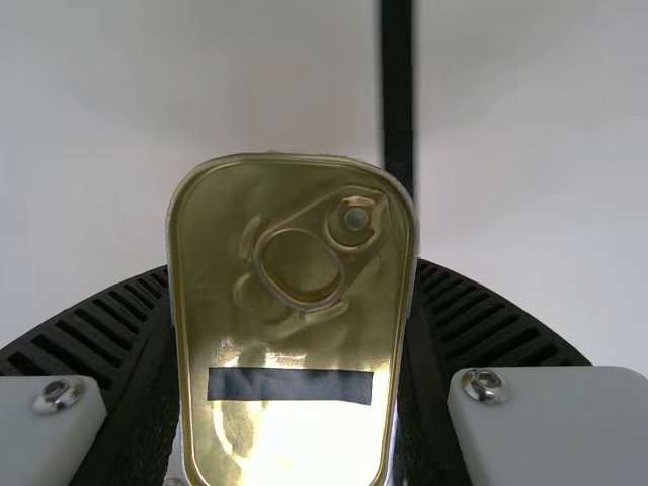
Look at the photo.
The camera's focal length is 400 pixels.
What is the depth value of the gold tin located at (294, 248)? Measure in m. 0.087
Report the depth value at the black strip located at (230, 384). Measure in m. 0.093
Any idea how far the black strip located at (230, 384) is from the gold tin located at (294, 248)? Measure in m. 0.036
